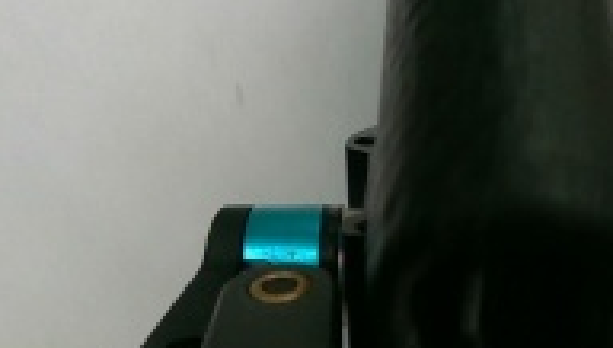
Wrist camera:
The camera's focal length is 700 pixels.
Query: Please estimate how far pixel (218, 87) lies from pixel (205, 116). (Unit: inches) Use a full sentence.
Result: The distance from pixel (218, 87) to pixel (205, 116) is 0.4 in.
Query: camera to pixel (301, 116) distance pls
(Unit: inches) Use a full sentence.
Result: Pixel (301, 116) has a depth from the camera of 7.2 in.
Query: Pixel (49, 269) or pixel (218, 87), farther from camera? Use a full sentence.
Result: Of pixel (49, 269) and pixel (218, 87), the more distant from the viewpoint is pixel (218, 87).
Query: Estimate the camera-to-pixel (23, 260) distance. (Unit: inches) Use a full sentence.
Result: The estimated depth of pixel (23, 260) from the camera is 6.6 in.
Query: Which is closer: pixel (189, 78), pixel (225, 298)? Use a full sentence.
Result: Between pixel (189, 78) and pixel (225, 298), the one more in the foreground is pixel (225, 298).
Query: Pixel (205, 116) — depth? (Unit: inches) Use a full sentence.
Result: The camera is separated from pixel (205, 116) by 7.4 in.
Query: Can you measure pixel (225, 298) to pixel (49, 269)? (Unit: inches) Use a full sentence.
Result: Measured point to point, pixel (225, 298) and pixel (49, 269) are 3.9 in apart.
